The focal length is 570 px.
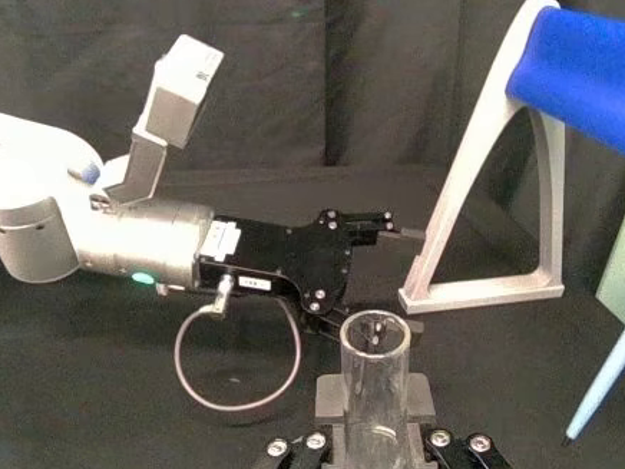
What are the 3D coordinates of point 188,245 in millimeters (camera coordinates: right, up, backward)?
(-80, -7, -368)

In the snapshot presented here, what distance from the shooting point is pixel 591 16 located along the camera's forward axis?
0.369 metres

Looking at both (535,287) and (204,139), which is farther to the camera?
(204,139)

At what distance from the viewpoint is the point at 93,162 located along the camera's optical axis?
0.418m

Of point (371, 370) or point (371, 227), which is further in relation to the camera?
point (371, 227)

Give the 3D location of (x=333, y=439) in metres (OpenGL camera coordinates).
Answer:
(0.005, -0.051, -0.142)

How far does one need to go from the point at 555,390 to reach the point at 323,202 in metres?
0.382

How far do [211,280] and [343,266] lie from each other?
89 mm

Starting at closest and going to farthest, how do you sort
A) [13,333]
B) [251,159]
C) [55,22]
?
1. [13,333]
2. [55,22]
3. [251,159]

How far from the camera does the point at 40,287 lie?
0.543 meters

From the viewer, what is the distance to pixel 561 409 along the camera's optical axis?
1.426 feet

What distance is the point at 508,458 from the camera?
39.5cm

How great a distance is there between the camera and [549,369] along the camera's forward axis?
47.4cm

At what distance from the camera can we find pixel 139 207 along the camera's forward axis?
37.0 cm

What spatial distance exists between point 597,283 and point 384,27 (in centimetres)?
58.7

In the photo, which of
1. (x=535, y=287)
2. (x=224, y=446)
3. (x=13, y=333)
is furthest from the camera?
(x=535, y=287)

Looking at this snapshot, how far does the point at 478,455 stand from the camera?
5.20 inches

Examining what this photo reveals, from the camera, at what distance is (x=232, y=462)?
1.247 ft

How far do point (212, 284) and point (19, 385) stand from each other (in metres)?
0.179

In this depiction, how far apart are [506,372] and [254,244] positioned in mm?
245

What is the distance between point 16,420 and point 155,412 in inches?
3.71

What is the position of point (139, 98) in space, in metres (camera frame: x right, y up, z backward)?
(-0.235, 0.187, -0.769)
